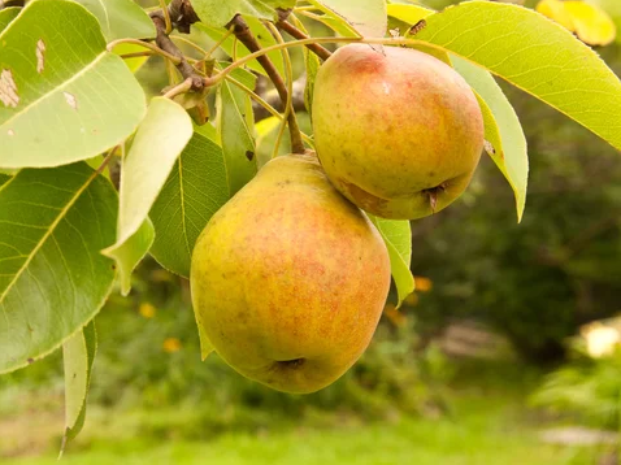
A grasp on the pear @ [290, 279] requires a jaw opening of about 7.1 cm.
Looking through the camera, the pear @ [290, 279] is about 42.5 cm away.
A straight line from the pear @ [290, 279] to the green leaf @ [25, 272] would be 9.1 cm long.
